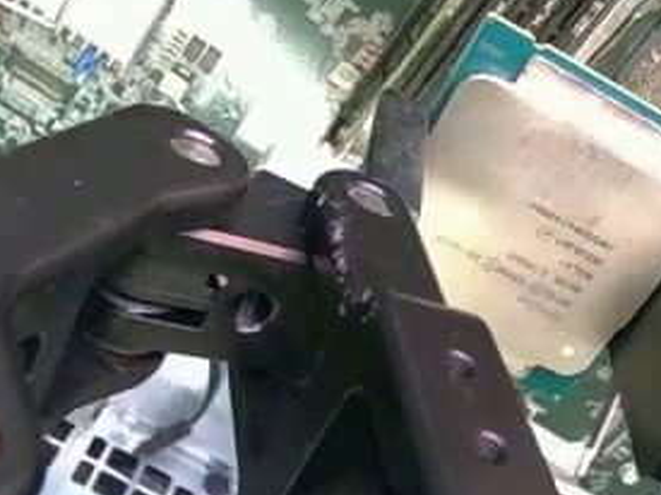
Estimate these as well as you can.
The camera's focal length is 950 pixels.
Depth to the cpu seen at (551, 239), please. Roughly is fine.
0.14 m from the camera.
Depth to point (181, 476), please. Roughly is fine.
0.36 m from the camera.
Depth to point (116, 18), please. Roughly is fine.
0.27 m from the camera.
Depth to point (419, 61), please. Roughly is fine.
0.27 m from the camera.
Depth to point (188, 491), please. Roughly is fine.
0.36 m from the camera.
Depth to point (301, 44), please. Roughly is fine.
0.27 m from the camera.
